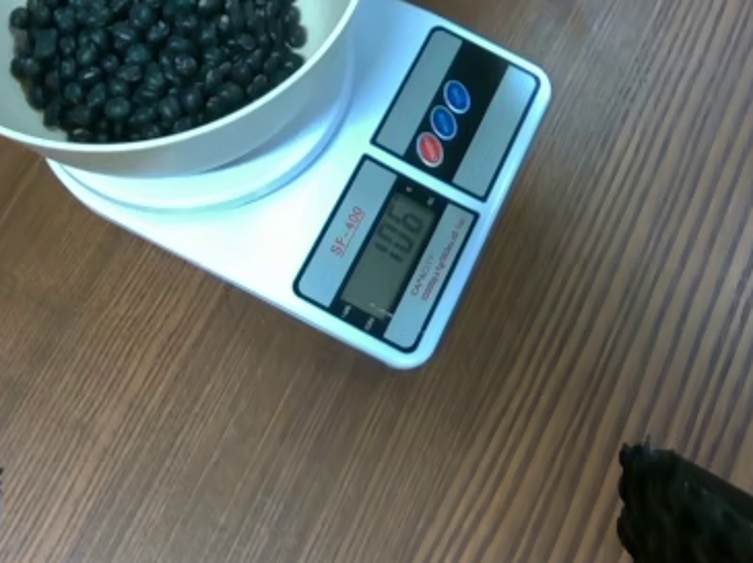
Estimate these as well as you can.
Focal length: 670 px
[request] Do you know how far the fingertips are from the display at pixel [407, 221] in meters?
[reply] 0.196
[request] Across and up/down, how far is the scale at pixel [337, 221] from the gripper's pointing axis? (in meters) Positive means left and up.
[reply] (-0.006, -0.043)
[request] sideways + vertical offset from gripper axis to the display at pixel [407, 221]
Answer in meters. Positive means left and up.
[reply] (-0.036, -0.045)
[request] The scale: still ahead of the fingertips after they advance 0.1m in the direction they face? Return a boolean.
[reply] True
